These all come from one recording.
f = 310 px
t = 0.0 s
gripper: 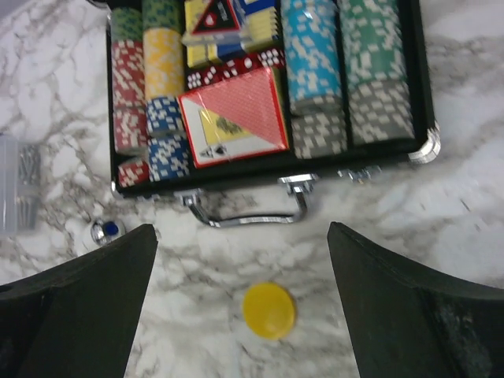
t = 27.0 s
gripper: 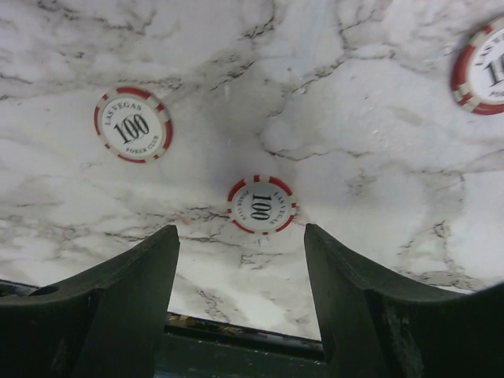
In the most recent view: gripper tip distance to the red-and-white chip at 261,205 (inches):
1.4
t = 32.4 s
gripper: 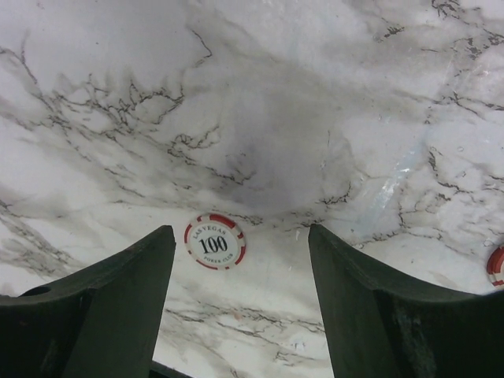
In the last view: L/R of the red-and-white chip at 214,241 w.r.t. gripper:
left
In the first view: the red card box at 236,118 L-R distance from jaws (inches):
left 0.3
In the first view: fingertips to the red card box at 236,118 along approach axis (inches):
5.3
